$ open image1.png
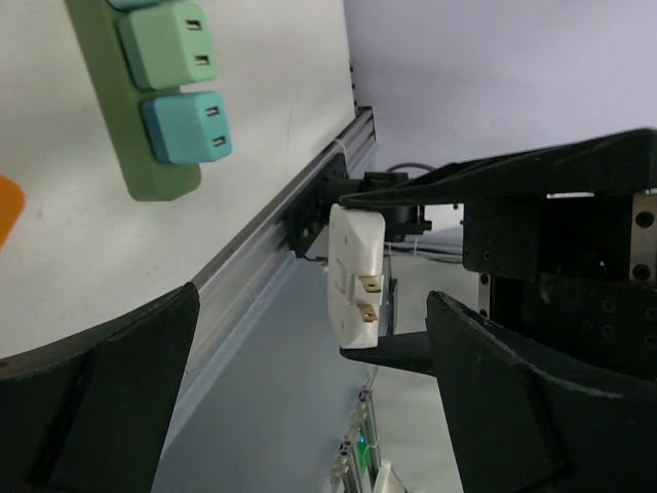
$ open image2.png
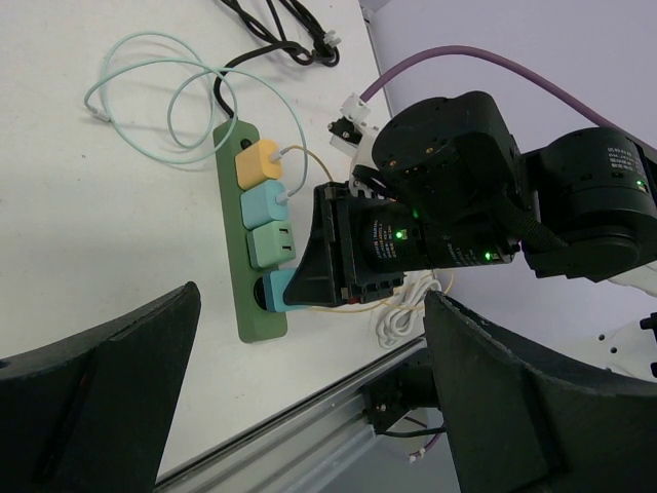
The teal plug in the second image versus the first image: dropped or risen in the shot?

Dropped

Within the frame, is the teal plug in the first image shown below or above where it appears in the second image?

Above

